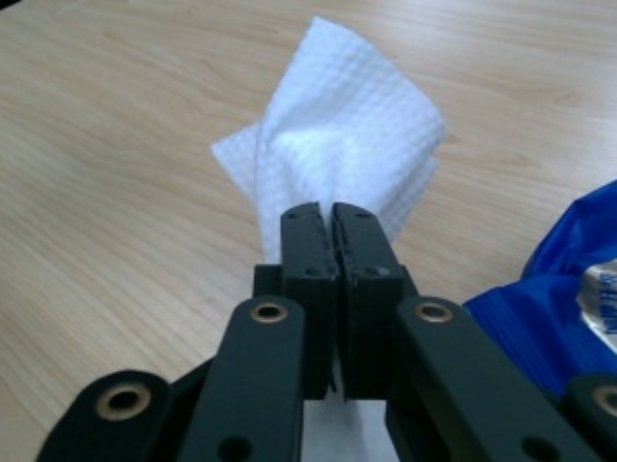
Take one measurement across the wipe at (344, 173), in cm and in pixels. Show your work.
Actual size ~ 5.4 cm
Endpoints: (267, 111), (405, 222)
Size in the image = sqrt((405 - 267)**2 + (222 - 111)**2) = 177 px
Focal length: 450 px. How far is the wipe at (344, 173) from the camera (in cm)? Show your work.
Depth = focal length * actual size / size in the image = 450 * 5.4 / 177 = 13.7 cm
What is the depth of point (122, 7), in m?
0.416
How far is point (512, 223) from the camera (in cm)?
19.2
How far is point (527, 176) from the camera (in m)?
0.209
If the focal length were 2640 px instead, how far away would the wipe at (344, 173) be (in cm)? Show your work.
Depth = focal length * actual size / size in the image = 2640 * 5.4 / 177 = 80.5 cm
